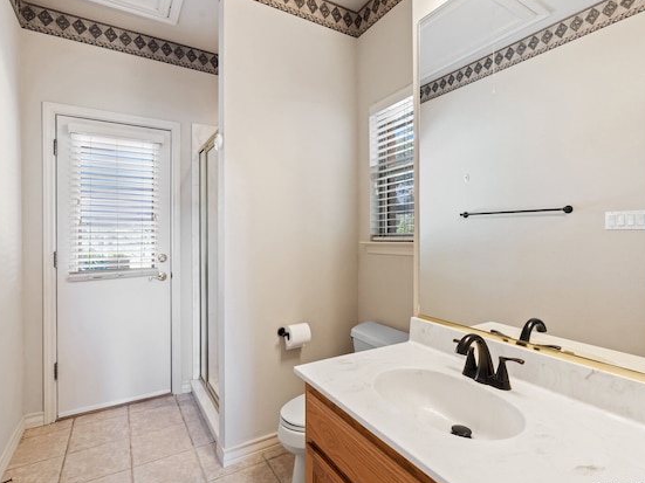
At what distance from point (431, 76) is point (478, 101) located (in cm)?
27

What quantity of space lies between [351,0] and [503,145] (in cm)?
165

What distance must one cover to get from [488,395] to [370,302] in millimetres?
1234

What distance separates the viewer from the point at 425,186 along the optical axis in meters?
1.40

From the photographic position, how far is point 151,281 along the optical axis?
2598 mm

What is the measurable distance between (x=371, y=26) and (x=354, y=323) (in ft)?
6.33

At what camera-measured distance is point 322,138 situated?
2130 mm

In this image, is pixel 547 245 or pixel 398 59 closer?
pixel 547 245

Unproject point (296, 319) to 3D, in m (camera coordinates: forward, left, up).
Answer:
(2.07, 0.16, -0.48)

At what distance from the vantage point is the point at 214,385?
2474 millimetres

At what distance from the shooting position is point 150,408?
2.46m

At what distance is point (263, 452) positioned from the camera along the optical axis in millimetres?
1940

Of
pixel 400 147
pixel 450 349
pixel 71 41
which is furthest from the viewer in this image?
pixel 71 41

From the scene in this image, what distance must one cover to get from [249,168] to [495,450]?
64.4 inches

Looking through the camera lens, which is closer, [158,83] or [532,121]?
[532,121]

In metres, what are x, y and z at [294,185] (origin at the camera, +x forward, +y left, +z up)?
(2.04, 0.17, 0.34)

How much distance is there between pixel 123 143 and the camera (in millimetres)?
2479

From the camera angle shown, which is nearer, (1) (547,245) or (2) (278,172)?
(1) (547,245)

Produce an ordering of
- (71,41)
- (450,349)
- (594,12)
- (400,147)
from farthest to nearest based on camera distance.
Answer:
(71,41) → (400,147) → (450,349) → (594,12)

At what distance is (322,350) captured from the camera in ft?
7.14

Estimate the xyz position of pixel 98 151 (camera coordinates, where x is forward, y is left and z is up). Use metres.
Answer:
(2.41, 1.60, 0.64)

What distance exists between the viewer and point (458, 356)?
1219 millimetres

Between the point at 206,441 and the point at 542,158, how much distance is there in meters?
2.27
